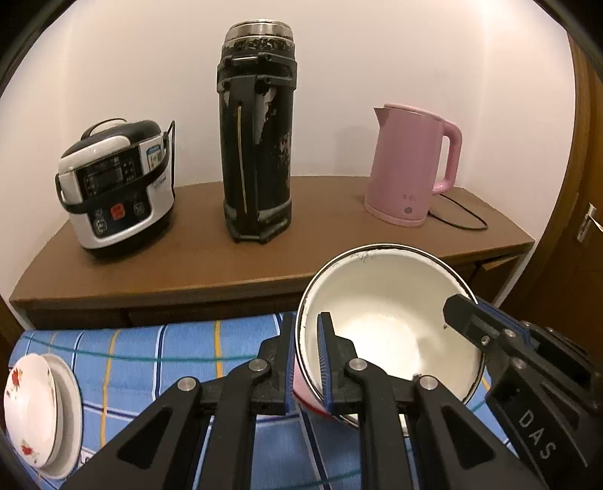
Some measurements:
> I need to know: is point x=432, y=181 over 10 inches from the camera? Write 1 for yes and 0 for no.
1
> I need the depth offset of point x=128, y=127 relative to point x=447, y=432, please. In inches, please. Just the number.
7.0
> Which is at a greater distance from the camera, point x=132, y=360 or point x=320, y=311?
point x=132, y=360
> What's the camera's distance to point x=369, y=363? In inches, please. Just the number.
3.0
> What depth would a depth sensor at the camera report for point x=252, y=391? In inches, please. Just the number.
2.7
